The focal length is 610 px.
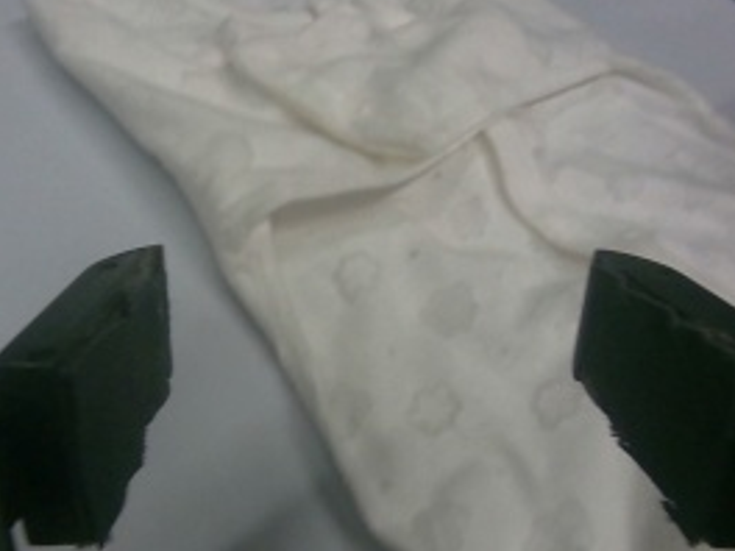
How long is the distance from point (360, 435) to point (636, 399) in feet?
0.263

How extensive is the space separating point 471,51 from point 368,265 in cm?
11.2

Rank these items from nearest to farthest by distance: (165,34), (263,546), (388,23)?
1. (263,546)
2. (165,34)
3. (388,23)

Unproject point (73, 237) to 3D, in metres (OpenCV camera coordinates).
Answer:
(-0.083, -0.011, 0.165)

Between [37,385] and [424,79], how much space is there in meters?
0.186

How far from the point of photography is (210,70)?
0.726ft

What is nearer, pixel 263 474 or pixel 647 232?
pixel 263 474

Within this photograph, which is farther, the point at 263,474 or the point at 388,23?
the point at 388,23

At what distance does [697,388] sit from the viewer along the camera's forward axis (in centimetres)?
7.5

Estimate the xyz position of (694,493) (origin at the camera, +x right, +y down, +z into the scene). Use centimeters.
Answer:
(3.9, 2.6, 7.6)

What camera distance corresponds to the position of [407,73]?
22.2 cm

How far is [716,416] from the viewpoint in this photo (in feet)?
0.239

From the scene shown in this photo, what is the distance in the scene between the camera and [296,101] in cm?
20.9

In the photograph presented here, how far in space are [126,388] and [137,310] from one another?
11mm

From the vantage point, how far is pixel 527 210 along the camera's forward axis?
0.219 metres

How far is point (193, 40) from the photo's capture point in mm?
230

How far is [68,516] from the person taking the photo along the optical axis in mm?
68

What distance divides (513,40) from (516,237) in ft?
0.355

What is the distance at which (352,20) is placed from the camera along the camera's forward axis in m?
0.264

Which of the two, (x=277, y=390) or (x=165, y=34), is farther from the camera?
(x=165, y=34)

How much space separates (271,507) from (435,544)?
39 mm

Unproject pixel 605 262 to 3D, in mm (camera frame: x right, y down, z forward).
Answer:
(35, -2, 93)

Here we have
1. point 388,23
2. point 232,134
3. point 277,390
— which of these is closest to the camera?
point 277,390
